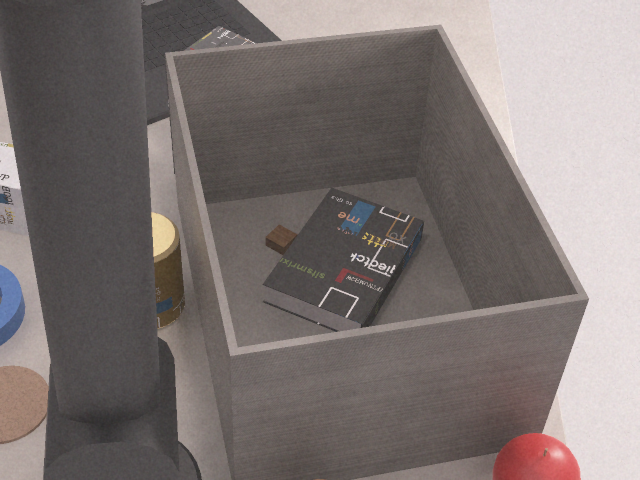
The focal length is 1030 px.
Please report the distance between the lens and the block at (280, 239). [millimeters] 1163 mm
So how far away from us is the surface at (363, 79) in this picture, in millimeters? 1136 mm
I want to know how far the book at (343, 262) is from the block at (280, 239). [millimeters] 86 mm
